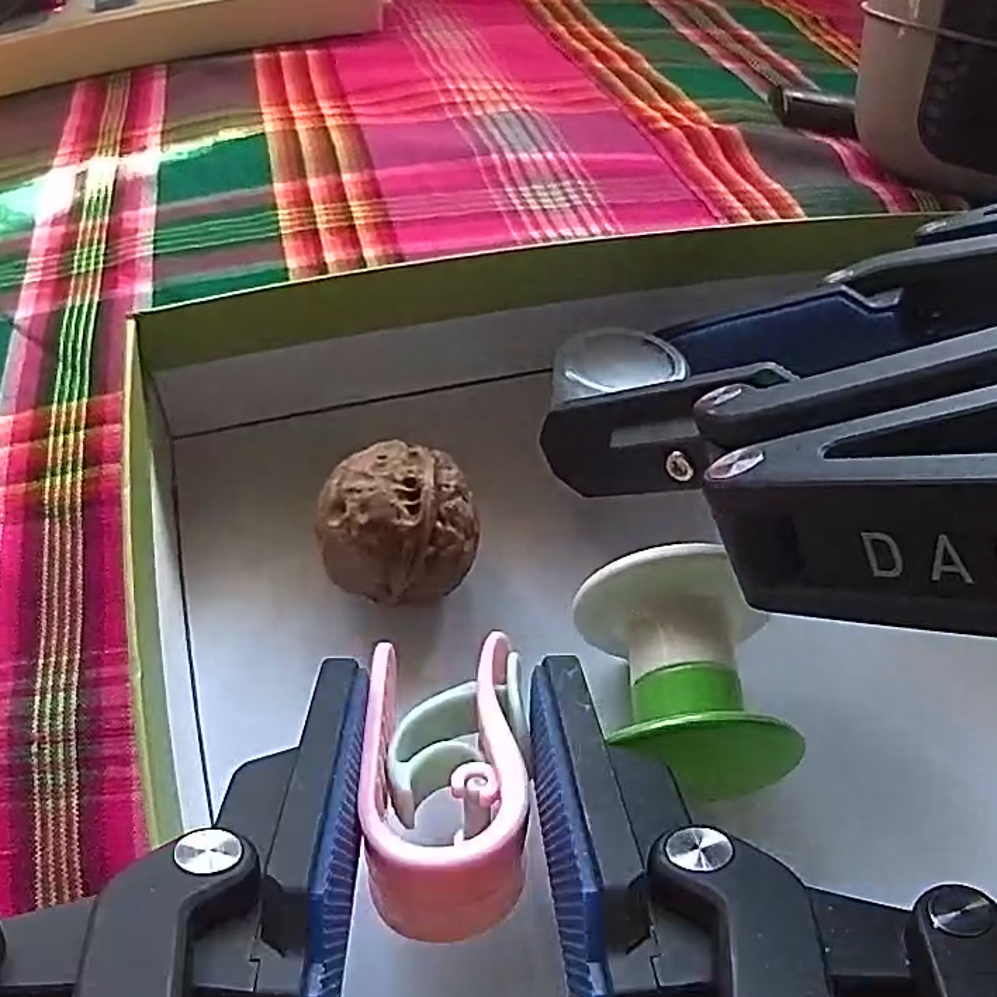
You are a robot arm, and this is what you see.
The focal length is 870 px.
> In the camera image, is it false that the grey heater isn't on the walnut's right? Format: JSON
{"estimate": "yes"}
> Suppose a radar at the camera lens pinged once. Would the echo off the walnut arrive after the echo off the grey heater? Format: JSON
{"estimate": "no"}
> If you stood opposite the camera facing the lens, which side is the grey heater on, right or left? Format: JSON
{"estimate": "left"}
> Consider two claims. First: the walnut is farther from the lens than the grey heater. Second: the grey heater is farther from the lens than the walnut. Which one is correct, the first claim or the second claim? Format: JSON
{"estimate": "the second claim"}
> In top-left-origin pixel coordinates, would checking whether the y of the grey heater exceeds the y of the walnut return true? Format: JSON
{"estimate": "no"}
